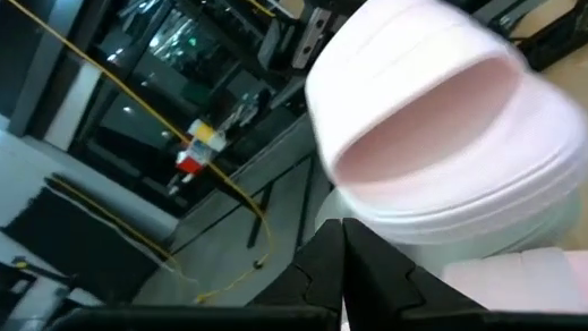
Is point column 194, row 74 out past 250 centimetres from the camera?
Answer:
Yes.
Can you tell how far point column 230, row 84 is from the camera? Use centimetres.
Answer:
347.3 centimetres.
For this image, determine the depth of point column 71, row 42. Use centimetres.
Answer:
345.9 centimetres.
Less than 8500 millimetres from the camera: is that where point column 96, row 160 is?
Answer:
Yes.
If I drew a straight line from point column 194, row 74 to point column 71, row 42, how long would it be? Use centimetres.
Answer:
112.5 centimetres.
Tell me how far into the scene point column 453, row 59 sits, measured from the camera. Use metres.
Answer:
0.143 metres.
